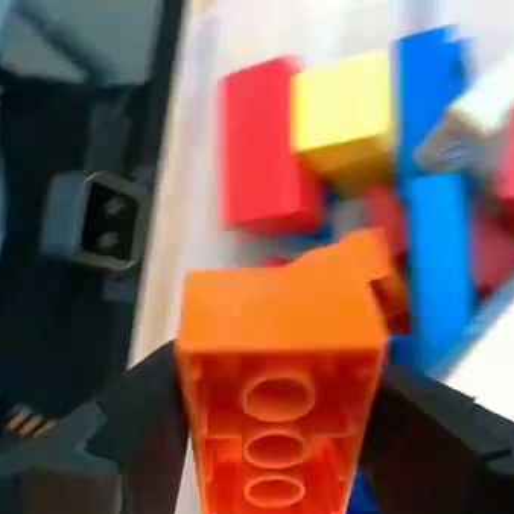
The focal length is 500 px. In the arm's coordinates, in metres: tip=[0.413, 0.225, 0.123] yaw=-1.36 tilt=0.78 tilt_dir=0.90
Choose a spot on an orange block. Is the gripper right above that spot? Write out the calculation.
Orange block: at (282, 379)
Going straight down, the gripper lands at: (399, 373)
Offset right in the image ≈ 0.015 m, after correcting for the viewing angle (in raw pixels, the point is left of the landing spot)
Offset up in the image ≈ -0.004 m
Image right, in the arm's axes = (cos(yaw), sin(yaw)) = (cos(-1.36), sin(-1.36)) = (0.209, -0.978)
Image up, in the arm's axes = (-sin(yaw), cos(yaw)) = (0.978, 0.209)
Move = offset right · image right + offset up · image up = 0.015 · (0.209, -0.978) + (-0.004) · (0.978, 0.209) = (-0.001, -0.016) m
Goal = tip + move = (0.413, 0.225) + (-0.001, -0.016) = (0.412, 0.209) m
Length of the move = √((-0.001)² + (-0.016)²) = 0.016 m
Lined up (within 0.02 m)? 0.016 < 0.02, so yes
